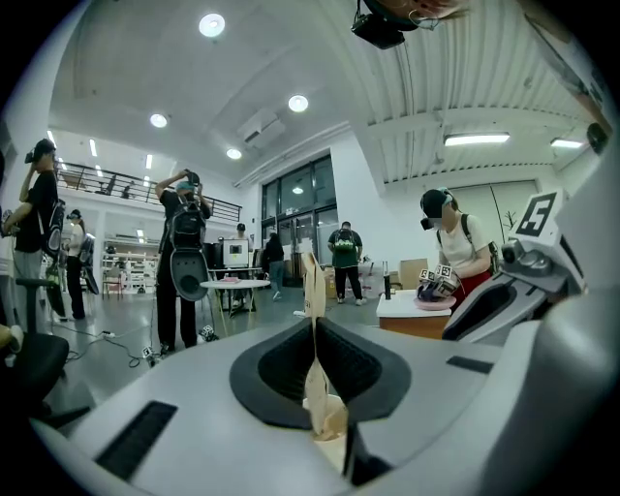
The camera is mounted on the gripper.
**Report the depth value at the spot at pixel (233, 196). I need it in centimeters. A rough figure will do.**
About 587 cm.

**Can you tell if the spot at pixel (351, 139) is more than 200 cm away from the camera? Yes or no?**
Yes.

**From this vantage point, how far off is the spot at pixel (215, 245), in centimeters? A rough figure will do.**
About 247 cm.

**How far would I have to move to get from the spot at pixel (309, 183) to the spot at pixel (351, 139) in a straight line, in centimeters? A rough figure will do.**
About 194 cm.

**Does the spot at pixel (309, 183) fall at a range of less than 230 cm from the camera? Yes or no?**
No.

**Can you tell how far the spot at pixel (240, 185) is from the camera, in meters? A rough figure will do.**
About 5.92 m.

